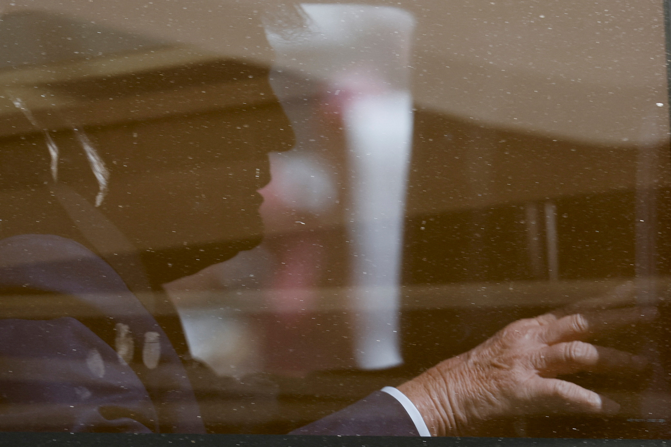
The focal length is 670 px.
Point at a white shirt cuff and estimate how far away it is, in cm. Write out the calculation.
Pixel: (409, 410)
Edges: (390, 386), (429, 435)
Size in pixels = √((429 − 390)² + (435 − 386)²) = 63 px
Real size ≈ 5.2 cm
Depth = focal length × real size / size in pixels = 670 × 5.2 / 63 = 55.3 cm
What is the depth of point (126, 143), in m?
0.580
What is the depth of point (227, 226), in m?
0.573
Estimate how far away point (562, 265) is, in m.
0.546
